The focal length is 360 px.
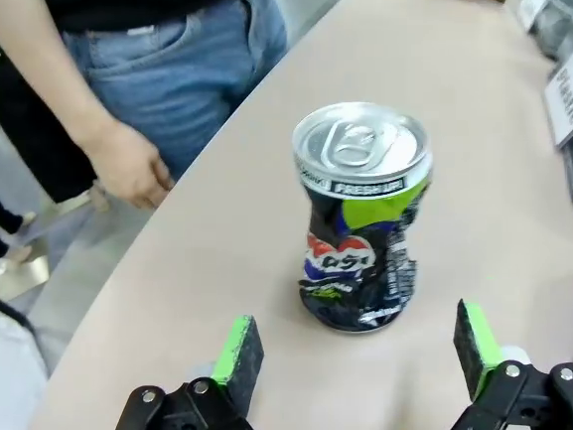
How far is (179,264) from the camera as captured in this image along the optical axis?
0.256 m

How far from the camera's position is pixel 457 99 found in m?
0.347

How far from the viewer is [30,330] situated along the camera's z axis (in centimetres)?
107.7

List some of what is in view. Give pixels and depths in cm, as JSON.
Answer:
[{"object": "black can", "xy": [359, 220], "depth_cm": 13.3}]

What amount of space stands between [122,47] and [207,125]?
0.569 feet

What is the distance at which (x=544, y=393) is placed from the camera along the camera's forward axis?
0.074 m

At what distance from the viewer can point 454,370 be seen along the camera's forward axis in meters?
0.191

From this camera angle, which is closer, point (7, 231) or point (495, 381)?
point (495, 381)

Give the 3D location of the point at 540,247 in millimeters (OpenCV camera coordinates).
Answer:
(199, 25, 233)

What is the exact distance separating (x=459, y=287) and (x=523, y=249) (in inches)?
2.71

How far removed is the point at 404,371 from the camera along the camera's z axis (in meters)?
0.195

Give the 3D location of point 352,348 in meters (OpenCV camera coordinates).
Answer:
(0.040, 0.082, 0.208)

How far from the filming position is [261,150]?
0.319 metres

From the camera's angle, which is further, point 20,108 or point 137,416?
point 20,108

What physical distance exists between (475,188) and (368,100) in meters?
0.143

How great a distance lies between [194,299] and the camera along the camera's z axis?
23.8cm

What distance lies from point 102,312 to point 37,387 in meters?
1.078

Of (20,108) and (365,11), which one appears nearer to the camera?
(365,11)
